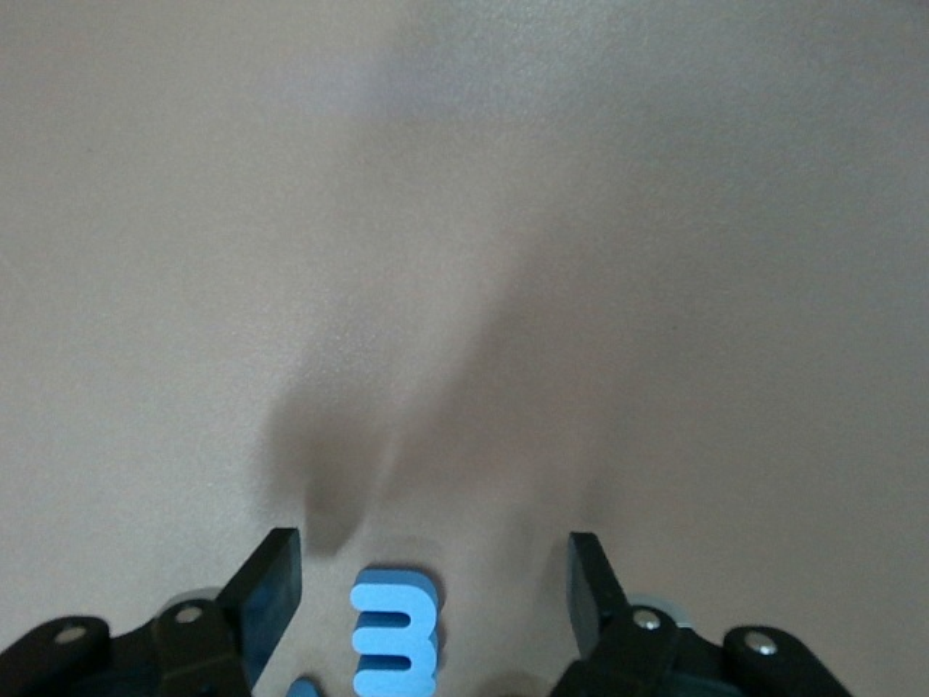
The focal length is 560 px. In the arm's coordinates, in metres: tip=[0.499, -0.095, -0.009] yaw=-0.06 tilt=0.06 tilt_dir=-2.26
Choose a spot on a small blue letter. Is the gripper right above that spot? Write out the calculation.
Small blue letter: pixel (395, 639)
Going straight down, the gripper lands at: (433, 567)
Error right in the image ≈ -0.011 m
Error up in the image ≈ -0.018 m
Image right, in the arm's axes = (cos(yaw), sin(yaw)) = (cos(-0.06), sin(-0.06)) = (0.998, -0.060)
Image up, in the arm's axes = (-sin(yaw), cos(yaw)) = (0.060, 0.998)
Move = error right × image right + error up × image up = -0.011 × (0.998, -0.060) + (-0.018) × (0.060, 0.998) = (-0.012, -0.017) m
Goal = tip + move = (0.499, -0.095) + (-0.012, -0.017) = (0.487, -0.112) m
Distance to move = √((-0.012)² + (-0.017)²) = 0.021 m
Lined up (within 0.02 m)? 0.021 ≥ 0.02, so no
